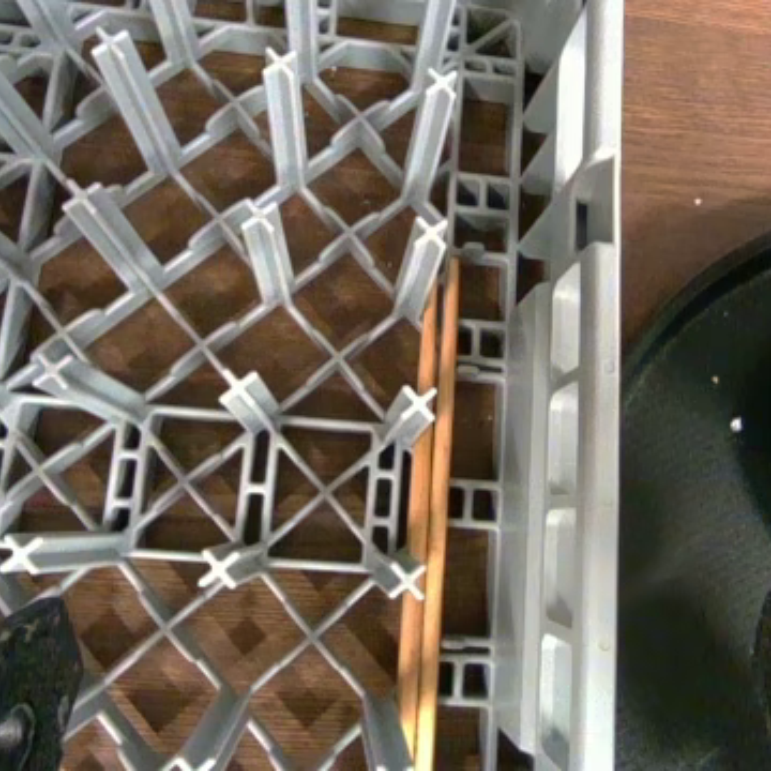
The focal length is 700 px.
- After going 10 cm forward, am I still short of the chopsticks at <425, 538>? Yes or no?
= Yes
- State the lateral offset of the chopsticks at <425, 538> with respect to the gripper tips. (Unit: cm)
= right 0.2
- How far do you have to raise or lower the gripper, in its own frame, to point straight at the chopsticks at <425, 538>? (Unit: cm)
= down 9.8
